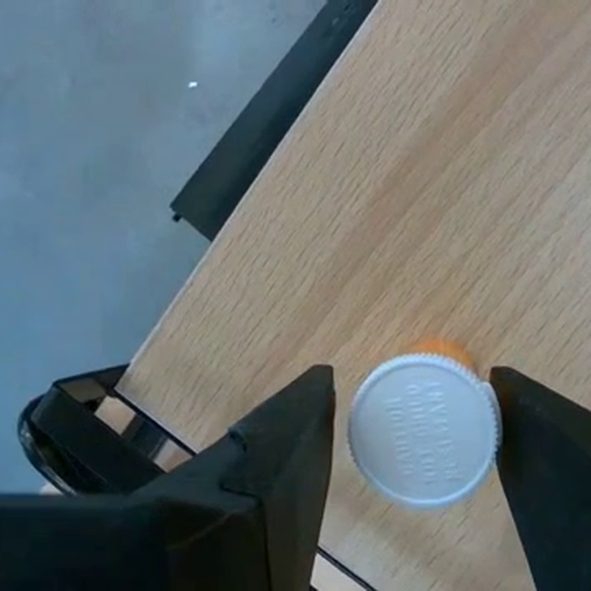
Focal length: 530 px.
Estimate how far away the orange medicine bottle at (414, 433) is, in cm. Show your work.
True size ~ 2.6 cm
Endpoints: (356, 466), (495, 390)
Size in the image = sqrt((495 - 356)**2 + (466 - 390)**2) = 158 px
Depth = focal length * true size / size in the image = 530 * 2.6 / 158 = 8.7 cm
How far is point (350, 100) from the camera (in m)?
0.153
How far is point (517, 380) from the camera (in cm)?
9.8
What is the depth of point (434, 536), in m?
0.153
